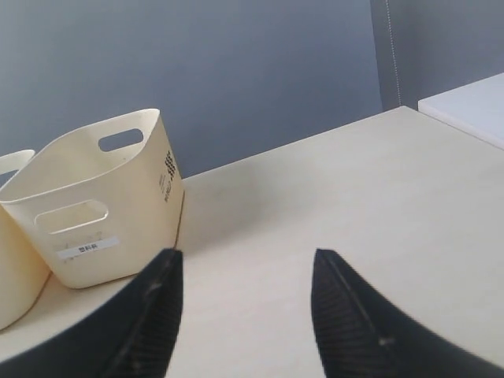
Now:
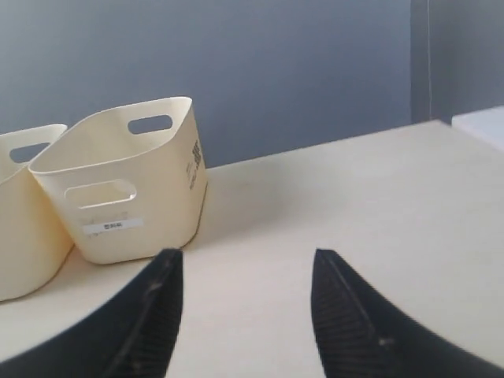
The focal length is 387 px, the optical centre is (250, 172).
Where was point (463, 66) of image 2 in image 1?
[425, 52]
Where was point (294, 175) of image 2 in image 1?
[271, 175]
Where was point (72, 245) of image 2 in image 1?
[49, 272]
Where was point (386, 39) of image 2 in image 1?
[348, 33]
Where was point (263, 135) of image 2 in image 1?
[238, 139]
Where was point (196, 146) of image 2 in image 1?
[168, 157]
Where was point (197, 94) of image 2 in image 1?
[167, 105]
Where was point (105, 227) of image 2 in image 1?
[80, 250]
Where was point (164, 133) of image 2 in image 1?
[135, 147]
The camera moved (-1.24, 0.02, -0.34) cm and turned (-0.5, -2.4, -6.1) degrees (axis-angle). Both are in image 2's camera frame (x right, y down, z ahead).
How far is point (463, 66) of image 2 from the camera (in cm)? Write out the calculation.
In image 1: (425, 52)
Lens distortion: small
Without the rotation = (425, 52) rotated by (0.5, 2.4, 6.1) degrees = (458, 66)
Disparity in x = 458 - 463 = -5 px, too small to triangulate
Estimated depth ≈ 83.0 cm
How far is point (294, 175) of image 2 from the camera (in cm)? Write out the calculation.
In image 1: (271, 175)
Lens distortion: small
Without the rotation = (271, 175) rotated by (0.5, 2.4, 6.1) degrees = (287, 175)
Disparity in x = 287 - 294 = -7 px, too small to triangulate
Estimated depth ≈ 61.2 cm
